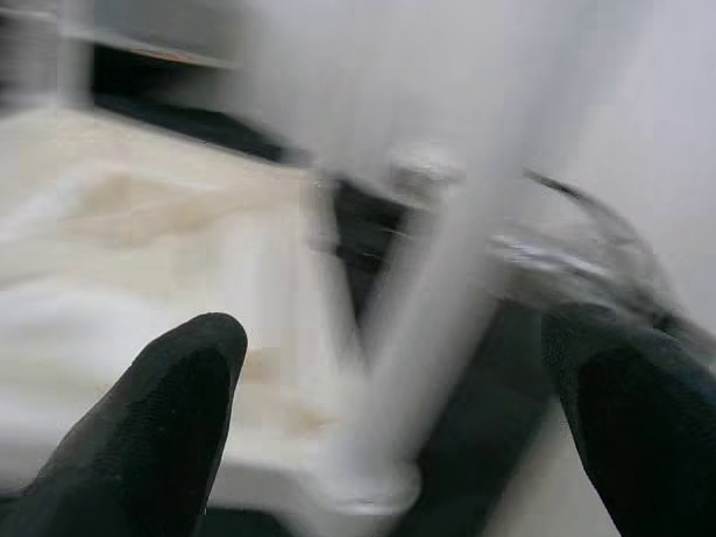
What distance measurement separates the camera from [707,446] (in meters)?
0.062

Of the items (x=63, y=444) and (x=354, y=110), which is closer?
(x=63, y=444)

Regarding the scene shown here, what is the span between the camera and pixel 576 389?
0.283 ft

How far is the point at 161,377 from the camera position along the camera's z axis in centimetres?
6.8

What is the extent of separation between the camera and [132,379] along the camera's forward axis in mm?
71

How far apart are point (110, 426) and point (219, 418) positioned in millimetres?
29

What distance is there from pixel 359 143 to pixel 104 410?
0.840m

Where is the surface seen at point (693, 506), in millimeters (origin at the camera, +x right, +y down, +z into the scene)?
(45, 32, 63)

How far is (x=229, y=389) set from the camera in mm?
96

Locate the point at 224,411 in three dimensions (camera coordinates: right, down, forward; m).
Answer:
(-0.026, 0.028, 0.092)

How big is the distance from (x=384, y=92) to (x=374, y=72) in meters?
0.040

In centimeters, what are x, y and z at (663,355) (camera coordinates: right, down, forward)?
(4.7, 1.3, 7.2)

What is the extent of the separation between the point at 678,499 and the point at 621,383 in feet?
0.056

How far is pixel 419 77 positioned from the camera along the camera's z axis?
80.4cm

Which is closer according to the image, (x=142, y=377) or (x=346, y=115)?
(x=142, y=377)

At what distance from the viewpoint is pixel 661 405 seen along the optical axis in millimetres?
68

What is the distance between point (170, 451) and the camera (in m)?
0.070

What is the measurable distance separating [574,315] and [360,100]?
2.704ft

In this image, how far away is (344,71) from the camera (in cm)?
85.8
